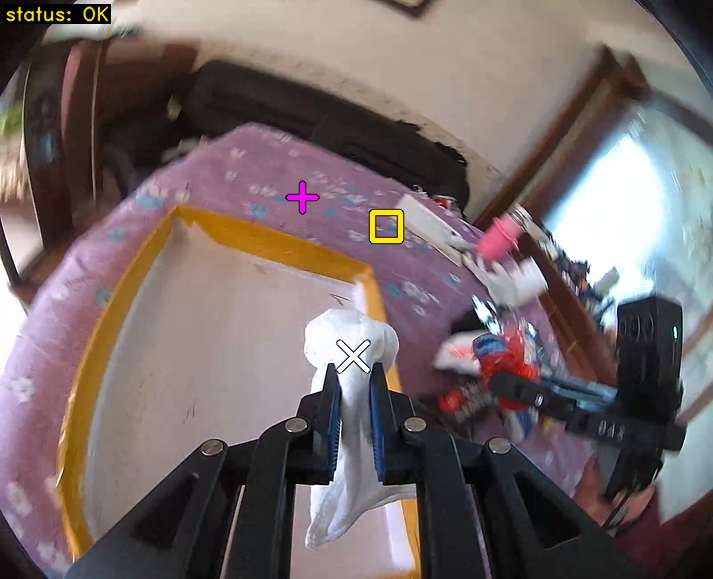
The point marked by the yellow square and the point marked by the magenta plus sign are 171 mm apart.
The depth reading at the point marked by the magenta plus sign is 438 mm.
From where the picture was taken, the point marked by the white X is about 112 mm away.
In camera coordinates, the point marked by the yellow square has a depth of 513 mm.
